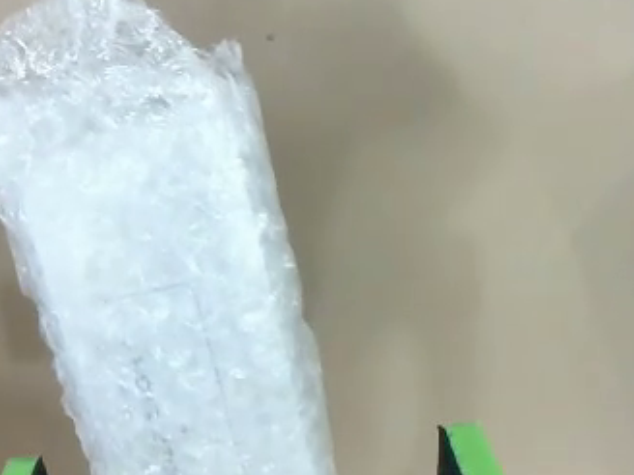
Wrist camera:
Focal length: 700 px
Ranking the point at [354, 456] and the point at [16, 29] by depth, the farther comes out as the point at [354, 456].
Out of the point at [28, 406] and the point at [188, 89], the one further from the camera is the point at [28, 406].
Along the camera's viewing axis, the bubble-wrapped clock @ [161, 404] is 15 centimeters out.
Checking the point at [31, 284] against the point at [515, 20], the one with less depth is the point at [31, 284].
The estimated depth of the point at [49, 122] from the camera is 13 centimeters.
The actual distance between the point at [16, 29] and the bubble-wrapped clock @ [161, 404] is close to 9 centimeters.
